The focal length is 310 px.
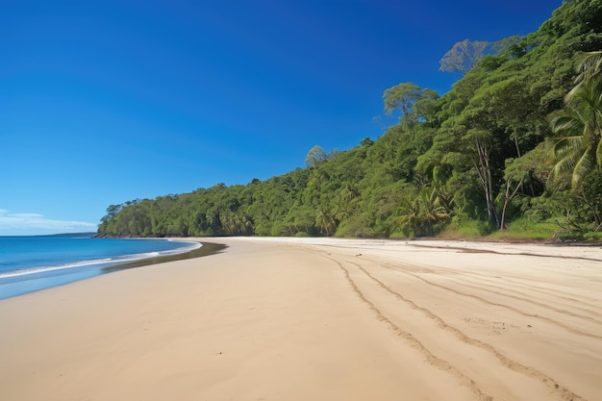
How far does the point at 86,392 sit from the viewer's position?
2859 mm

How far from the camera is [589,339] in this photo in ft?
10.5

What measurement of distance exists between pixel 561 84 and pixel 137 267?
83.9ft

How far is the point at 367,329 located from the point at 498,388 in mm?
1766

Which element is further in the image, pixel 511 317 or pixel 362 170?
pixel 362 170

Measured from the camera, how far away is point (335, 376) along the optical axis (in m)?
2.75

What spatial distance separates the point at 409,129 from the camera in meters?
42.2

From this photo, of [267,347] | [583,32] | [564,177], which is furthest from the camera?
[583,32]

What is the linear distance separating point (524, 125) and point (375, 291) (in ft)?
71.6

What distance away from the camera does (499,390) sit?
89.5 inches

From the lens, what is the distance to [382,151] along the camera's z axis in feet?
168

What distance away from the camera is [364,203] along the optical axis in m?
44.1

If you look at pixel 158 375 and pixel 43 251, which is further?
pixel 43 251

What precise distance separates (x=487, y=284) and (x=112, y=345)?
262 inches

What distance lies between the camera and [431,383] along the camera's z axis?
247 cm

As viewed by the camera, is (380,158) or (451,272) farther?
(380,158)

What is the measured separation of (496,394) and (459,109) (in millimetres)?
29075

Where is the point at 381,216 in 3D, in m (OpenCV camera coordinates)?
(9.74, 1.98, 37.50)

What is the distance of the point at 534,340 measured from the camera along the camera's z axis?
3.22 meters

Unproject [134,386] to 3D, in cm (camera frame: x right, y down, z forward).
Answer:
(-156, 173, 288)

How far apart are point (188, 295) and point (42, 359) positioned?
348 centimetres

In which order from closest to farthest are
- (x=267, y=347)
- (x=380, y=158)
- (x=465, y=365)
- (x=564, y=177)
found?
(x=465, y=365)
(x=267, y=347)
(x=564, y=177)
(x=380, y=158)

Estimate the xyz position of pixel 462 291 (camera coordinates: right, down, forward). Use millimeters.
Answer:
(2970, 1684, 5699)
